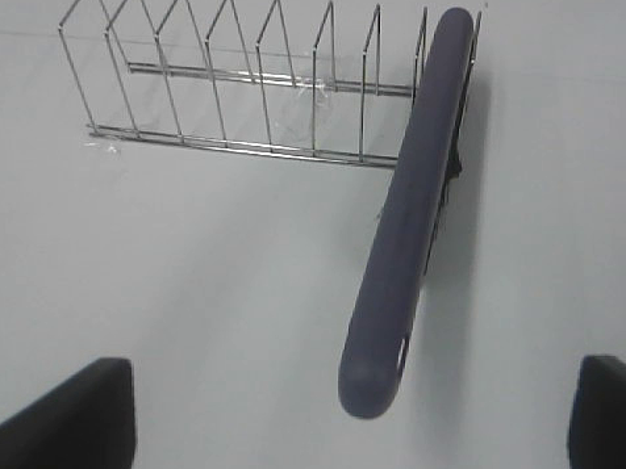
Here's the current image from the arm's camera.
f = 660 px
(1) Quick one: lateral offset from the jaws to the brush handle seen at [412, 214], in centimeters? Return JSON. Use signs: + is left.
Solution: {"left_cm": -3.4}
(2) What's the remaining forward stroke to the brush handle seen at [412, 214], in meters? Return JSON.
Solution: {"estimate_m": 0.211}
